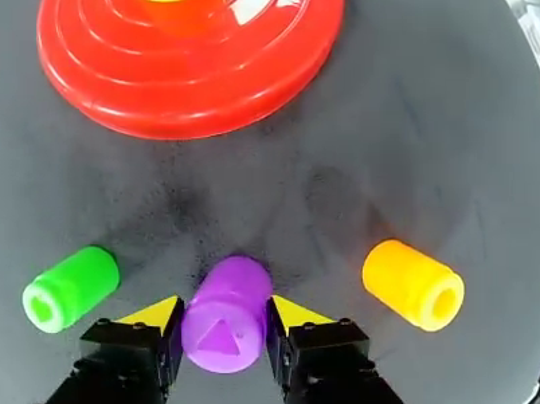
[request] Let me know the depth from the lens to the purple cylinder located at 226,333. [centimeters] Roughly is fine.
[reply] 8 cm.
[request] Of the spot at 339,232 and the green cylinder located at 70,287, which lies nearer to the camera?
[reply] The green cylinder located at 70,287.
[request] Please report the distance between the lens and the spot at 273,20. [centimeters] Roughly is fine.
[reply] 11 cm.
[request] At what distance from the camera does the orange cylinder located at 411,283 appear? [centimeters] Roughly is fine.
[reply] 11 cm.
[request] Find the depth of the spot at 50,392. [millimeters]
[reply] 129 mm.
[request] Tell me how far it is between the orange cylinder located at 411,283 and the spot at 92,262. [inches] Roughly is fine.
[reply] 6 in.
